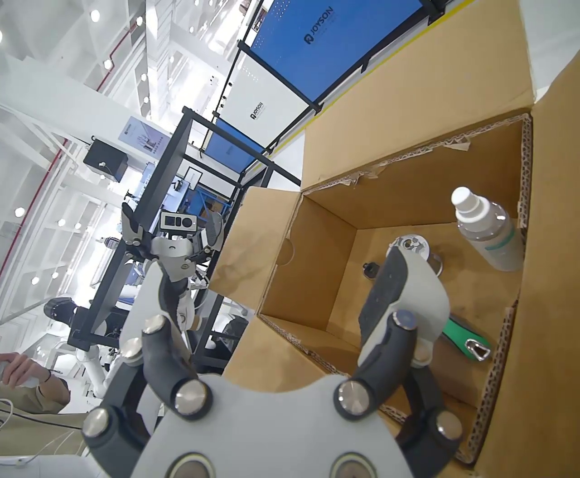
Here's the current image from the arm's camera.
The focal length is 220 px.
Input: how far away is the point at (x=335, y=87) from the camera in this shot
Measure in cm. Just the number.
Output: 233.2
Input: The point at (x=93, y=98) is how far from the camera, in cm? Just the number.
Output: 286.1
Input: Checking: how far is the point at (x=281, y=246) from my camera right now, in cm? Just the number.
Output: 37.3
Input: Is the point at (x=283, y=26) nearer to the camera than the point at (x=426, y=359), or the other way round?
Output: point at (x=426, y=359)
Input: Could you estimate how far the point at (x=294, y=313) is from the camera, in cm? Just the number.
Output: 37.7
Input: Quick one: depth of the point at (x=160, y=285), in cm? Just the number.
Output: 9.6
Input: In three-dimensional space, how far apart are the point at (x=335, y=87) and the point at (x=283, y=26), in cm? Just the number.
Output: 79.9
